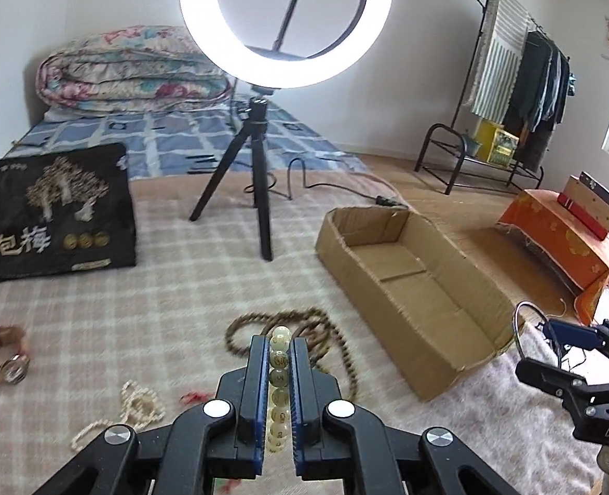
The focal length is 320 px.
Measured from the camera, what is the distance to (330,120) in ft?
6.038

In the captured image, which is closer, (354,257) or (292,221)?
(354,257)

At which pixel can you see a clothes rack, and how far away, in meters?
(514, 93), 1.736 meters

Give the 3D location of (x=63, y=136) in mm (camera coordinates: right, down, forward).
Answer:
(-686, -337, 691)

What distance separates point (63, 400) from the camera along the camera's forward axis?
19.0cm

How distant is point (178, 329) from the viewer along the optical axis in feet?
0.950

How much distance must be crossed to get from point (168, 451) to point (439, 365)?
0.254 meters

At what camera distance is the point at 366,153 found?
209.3 cm

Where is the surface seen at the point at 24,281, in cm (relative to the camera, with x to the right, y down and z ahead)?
(-33.1, 3.6, 27.1)

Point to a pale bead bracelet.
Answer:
(280, 378)

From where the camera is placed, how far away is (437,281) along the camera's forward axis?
17.44 inches

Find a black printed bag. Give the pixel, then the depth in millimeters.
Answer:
(41, 212), 262 millimeters

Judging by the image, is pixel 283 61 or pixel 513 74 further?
pixel 513 74

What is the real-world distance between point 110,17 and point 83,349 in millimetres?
1491

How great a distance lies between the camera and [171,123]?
87.3 centimetres

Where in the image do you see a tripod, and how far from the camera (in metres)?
(259,182), 0.395 metres

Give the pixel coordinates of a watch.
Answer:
[2, 360]

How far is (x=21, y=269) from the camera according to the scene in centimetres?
26.7

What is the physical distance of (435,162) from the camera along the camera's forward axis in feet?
7.409

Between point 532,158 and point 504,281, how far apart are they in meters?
1.570

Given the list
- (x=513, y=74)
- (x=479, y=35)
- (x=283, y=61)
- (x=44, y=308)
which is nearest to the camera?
(x=44, y=308)

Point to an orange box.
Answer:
[560,244]

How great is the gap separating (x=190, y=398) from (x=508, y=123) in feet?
8.818
